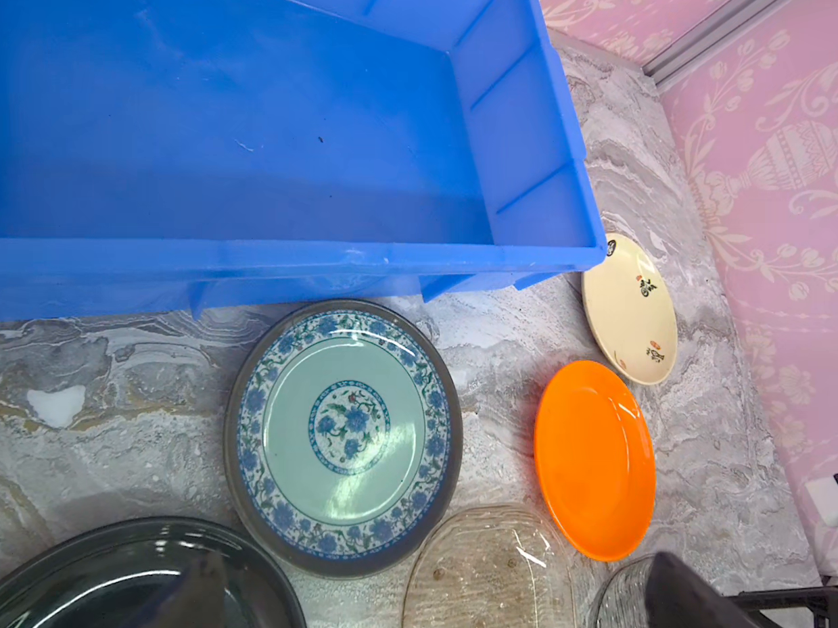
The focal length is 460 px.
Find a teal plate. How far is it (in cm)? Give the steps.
Position in the image: (343, 428)
Edges: (224, 438), (461, 438)
Size in the image = 461 − 224 = 237 px
Real size ≈ 14.8 cm
Depth = focal length × real size ÷ size in the image = 460 × 14.8 ÷ 237 = 28.7 cm
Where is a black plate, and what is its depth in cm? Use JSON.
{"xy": [68, 597], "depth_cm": 18.5}
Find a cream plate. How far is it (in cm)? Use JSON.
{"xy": [627, 296], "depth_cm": 50.0}
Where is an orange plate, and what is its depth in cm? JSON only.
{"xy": [596, 465], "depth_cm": 39.8}
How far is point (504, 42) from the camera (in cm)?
37.1
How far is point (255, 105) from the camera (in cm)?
29.8
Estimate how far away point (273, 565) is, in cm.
22.7
